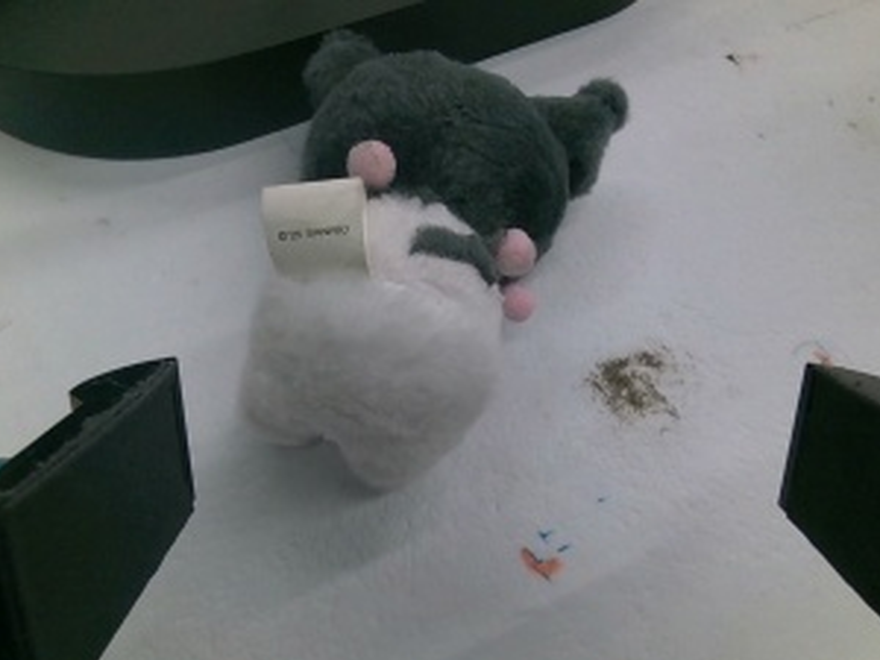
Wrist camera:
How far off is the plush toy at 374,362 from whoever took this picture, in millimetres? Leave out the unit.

106

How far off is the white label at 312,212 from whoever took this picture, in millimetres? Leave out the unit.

106

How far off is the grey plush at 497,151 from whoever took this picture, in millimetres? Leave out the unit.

135

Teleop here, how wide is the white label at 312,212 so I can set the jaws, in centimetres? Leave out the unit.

1.7

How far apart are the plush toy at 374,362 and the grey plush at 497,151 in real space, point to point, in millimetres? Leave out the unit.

58

